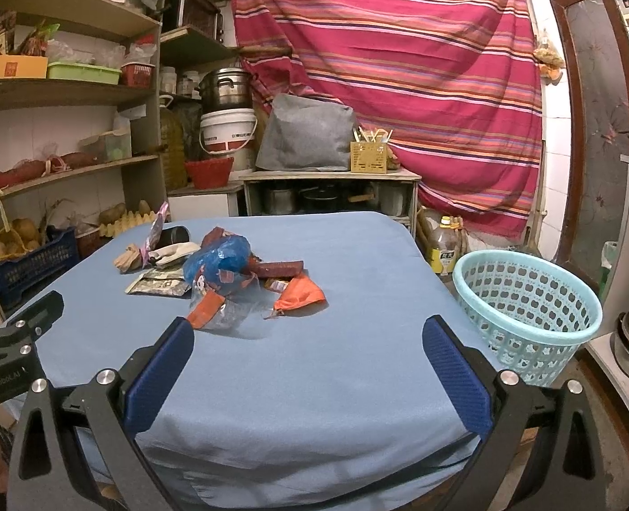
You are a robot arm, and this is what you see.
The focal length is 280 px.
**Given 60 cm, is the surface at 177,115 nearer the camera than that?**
no

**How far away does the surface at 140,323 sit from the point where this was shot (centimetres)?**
about 28.8 cm

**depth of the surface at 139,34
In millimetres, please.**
about 756 mm

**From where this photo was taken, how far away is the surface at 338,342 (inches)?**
about 10.6 in

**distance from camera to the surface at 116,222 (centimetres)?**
about 95.0 cm

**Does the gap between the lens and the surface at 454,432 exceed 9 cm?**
yes

